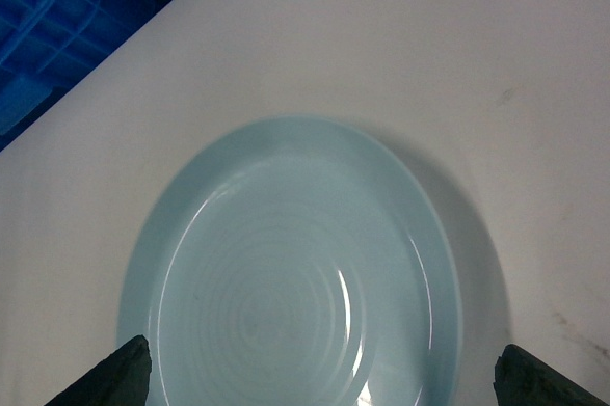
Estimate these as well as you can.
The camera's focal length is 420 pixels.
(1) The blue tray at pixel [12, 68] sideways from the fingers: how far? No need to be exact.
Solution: From here, 0.25 m to the left.
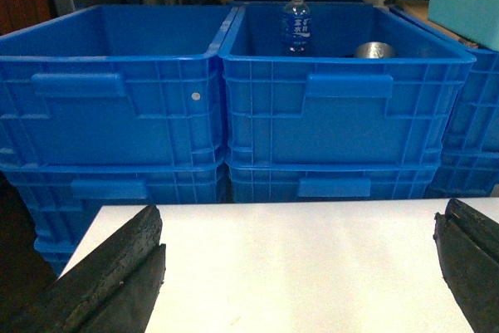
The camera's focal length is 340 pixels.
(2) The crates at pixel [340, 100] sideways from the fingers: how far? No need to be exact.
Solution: From here, 0.08 m to the right.
